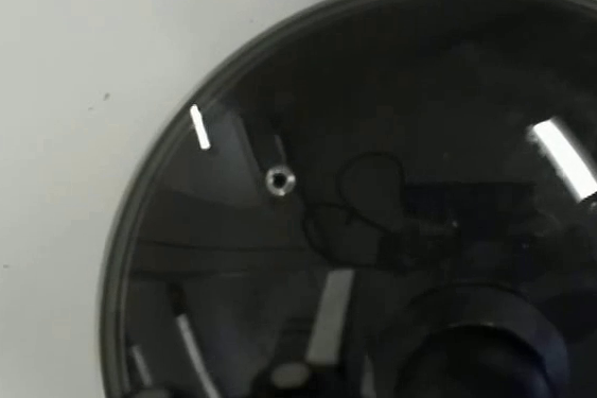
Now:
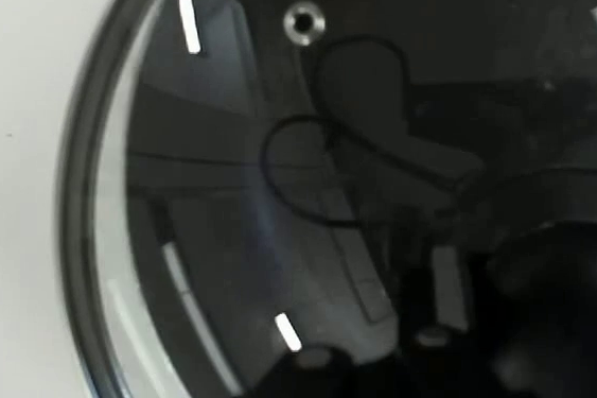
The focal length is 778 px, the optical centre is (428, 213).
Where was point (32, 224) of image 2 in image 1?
[25, 342]
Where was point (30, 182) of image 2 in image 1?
[25, 304]
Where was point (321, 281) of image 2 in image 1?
out of view
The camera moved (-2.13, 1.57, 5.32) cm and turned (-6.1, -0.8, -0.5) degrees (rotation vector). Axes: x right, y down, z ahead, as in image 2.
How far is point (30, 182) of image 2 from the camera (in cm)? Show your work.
In image 1: (25, 304)
Lens distortion: small
Without the rotation = (25, 304) rotated by (6.1, 0.8, 0.5) degrees = (41, 217)
Disparity in y = 217 - 182 = 35 px
Pixels from centre = 217 - 213 = 4 px
Depth = (focal length * move down - pixels from centre * move ahead) / disparity = (778 * 1.57 - 4 * 5.32) / 35 = (1221.46 - 21.28) / 35 = 1200.18 / 35 = 34.3 cm
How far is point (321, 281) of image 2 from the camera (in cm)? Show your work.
In image 1: out of view, so can't triangulate
Depth: about 23.3 cm
